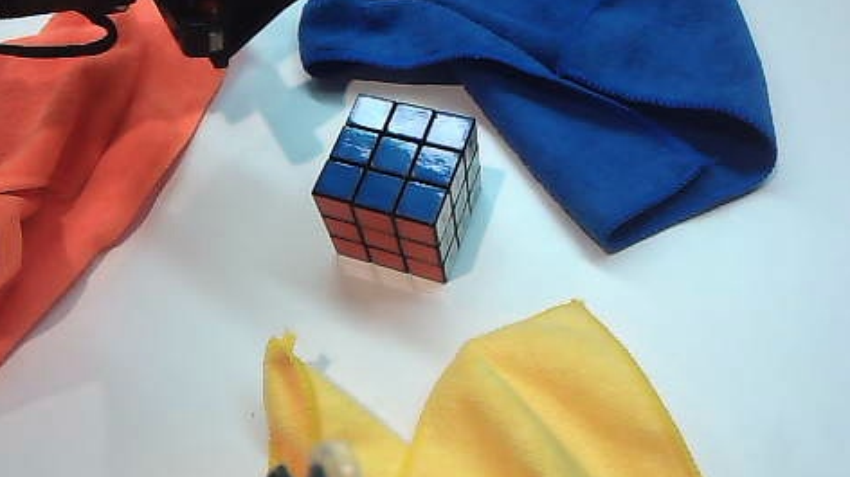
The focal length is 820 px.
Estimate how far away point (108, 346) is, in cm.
39.3
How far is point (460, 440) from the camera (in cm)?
32.6
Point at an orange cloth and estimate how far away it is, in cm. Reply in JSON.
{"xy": [42, 157], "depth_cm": 40.9}
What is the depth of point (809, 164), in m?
0.39
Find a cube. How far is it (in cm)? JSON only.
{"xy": [398, 182], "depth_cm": 35.0}
